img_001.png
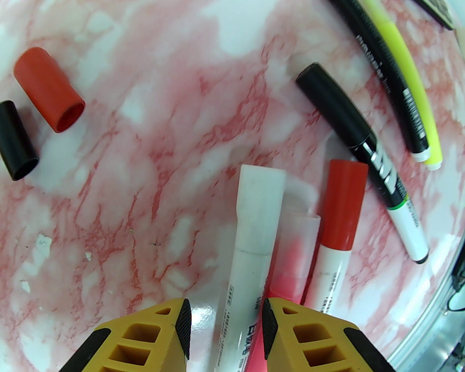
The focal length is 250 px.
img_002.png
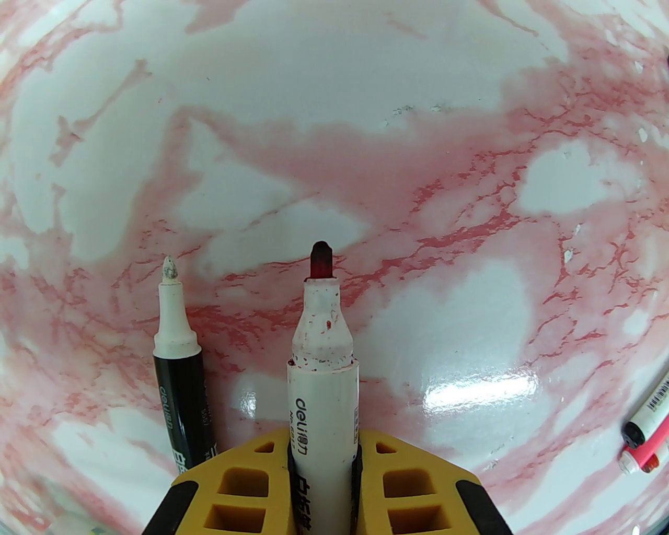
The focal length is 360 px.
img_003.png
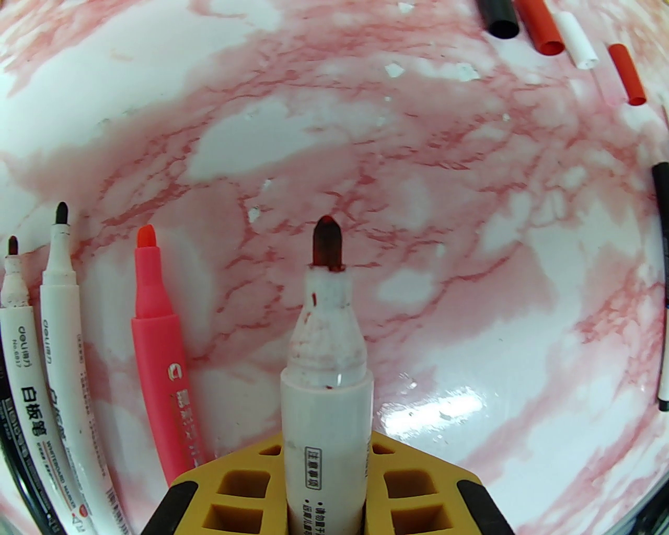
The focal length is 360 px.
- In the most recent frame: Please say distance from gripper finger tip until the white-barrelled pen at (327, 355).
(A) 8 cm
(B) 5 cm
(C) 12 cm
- B
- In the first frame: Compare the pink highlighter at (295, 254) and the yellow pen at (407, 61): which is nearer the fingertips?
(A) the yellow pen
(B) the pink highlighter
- B
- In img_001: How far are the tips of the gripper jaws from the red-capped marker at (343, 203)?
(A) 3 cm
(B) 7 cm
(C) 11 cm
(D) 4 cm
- B
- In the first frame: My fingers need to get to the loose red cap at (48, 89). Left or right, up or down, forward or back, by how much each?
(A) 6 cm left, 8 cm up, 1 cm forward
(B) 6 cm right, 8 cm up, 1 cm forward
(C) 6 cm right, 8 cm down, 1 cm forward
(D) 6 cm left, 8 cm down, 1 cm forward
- A
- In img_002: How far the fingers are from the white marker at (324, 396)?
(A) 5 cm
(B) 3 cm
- B
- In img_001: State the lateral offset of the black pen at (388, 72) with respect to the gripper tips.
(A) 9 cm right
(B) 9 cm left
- A
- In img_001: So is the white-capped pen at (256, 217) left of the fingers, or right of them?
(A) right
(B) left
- A
